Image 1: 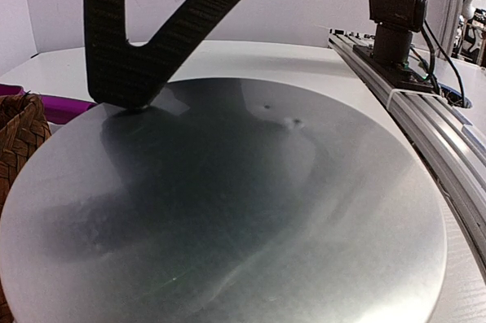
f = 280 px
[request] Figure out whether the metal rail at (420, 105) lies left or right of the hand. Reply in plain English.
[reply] Right, as far as I can tell.
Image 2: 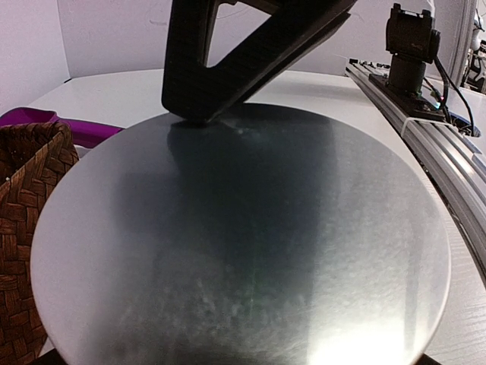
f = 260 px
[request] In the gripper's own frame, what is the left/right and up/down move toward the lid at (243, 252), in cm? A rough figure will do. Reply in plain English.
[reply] Approximately 0 centimeters to the right and 5 centimeters up.
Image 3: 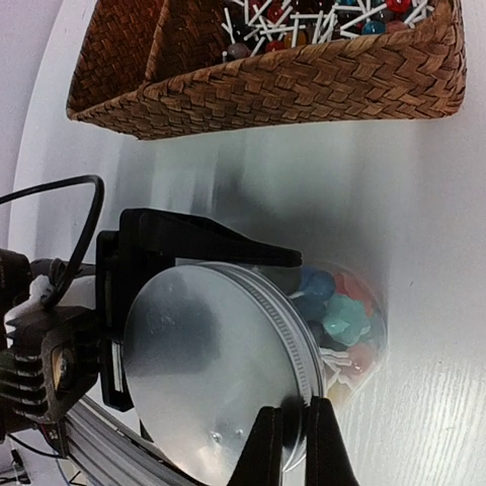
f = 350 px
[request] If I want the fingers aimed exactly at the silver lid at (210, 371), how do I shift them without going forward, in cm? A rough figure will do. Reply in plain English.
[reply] Translate 2 centimeters to the left and 0 centimeters up.
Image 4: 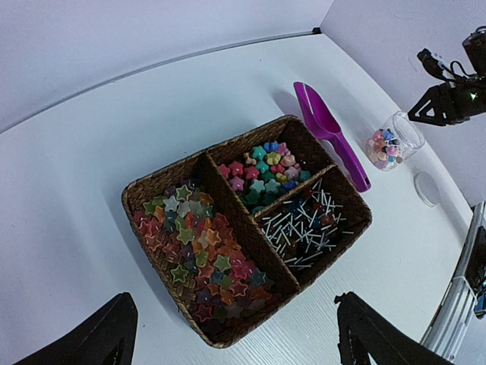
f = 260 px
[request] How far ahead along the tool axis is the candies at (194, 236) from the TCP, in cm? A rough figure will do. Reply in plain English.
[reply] Approx. 19 centimeters.
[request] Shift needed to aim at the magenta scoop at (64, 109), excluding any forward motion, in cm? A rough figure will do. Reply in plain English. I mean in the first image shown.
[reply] The move is 15 centimeters to the left and 3 centimeters up.
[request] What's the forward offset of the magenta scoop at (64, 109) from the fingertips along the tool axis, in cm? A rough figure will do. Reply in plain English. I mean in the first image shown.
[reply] 17 centimeters forward.
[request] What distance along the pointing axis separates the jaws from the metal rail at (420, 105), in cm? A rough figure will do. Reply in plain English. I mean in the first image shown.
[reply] 21 centimeters or so.
